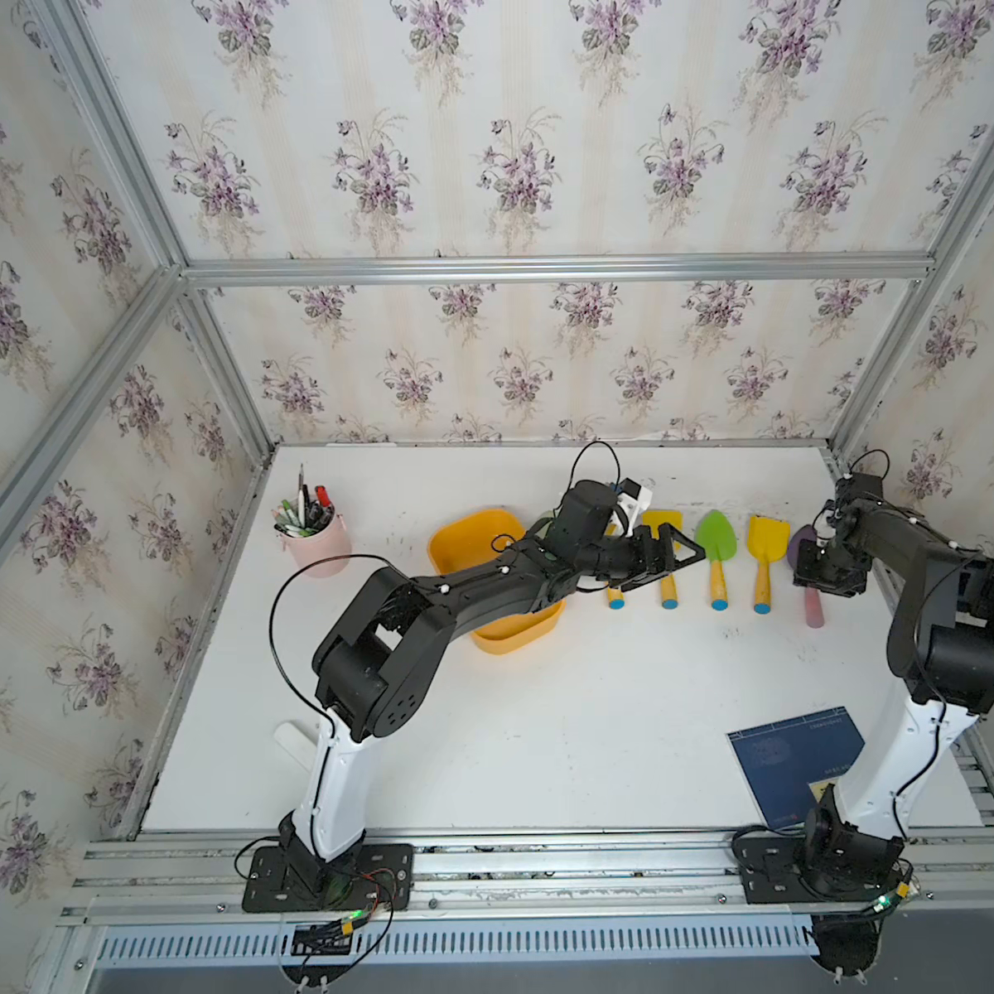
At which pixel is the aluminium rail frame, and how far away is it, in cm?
(586, 904), 73.9 cm
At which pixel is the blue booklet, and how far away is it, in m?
(777, 761), 0.835 m
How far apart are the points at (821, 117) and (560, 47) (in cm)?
37.1
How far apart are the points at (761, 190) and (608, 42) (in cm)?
30.4
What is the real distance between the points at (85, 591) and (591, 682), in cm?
70.3
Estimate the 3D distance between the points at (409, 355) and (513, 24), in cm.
52.7
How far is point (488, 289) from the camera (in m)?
1.03
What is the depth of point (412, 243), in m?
0.96
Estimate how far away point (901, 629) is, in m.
0.57
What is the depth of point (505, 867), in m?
0.76
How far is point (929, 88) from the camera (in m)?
0.81
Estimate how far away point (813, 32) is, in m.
0.77
